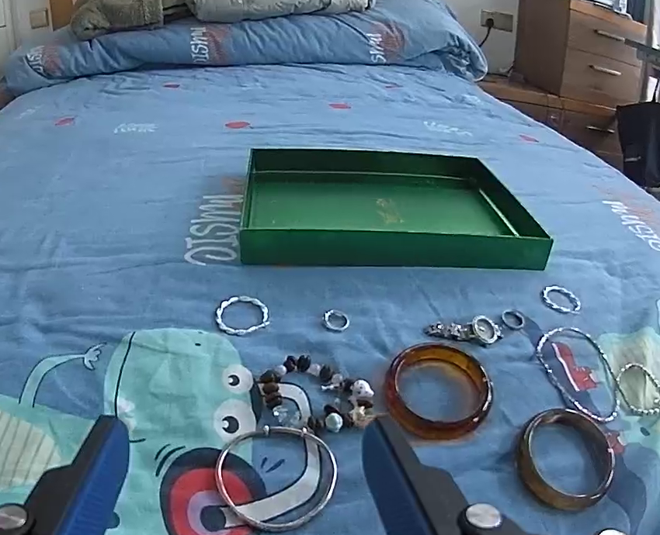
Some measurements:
Between the point at <50, 308> and the point at <144, 433>, the more distant from the lens is the point at <50, 308>.
In camera coordinates, the point at <269, 344> has a depth of 341 millimeters.
The depth of the point at <272, 459> is 267 millimeters.
Of the two, the point at <182, 2> and the point at <612, 499>, the one nearest the camera is the point at <612, 499>.
